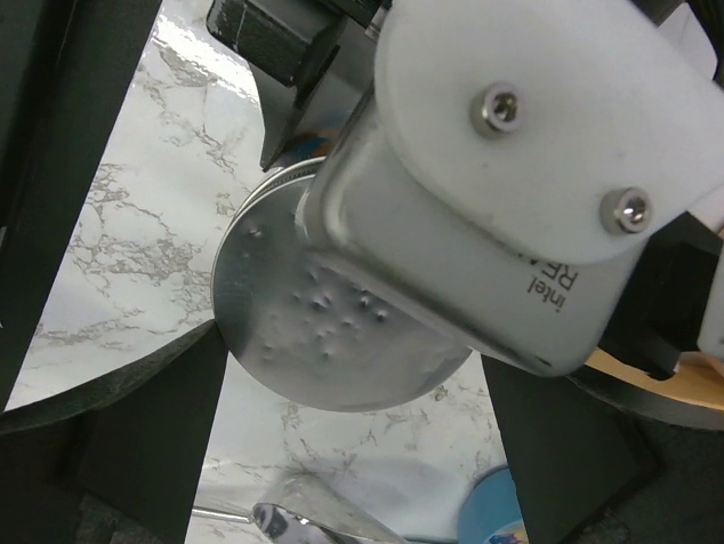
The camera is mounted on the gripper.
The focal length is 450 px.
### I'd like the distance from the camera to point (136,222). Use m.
0.228 m

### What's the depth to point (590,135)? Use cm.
4.9 cm

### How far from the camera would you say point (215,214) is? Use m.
0.227 m

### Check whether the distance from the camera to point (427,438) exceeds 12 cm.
yep

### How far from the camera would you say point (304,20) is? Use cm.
9.7 cm

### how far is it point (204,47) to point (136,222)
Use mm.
94 mm

